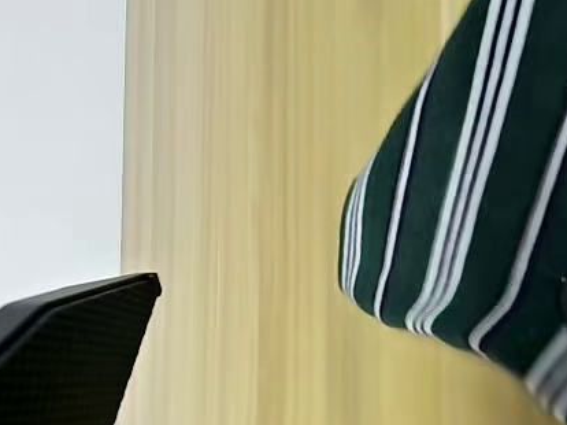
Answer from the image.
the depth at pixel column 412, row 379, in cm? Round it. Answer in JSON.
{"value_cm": 14}
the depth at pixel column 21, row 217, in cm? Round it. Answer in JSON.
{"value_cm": 54}
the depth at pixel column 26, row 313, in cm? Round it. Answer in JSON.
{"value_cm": 7}
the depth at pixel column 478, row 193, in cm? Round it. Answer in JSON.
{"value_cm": 11}
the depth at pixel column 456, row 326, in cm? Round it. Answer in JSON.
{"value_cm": 12}
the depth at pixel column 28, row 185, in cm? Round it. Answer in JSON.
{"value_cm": 54}
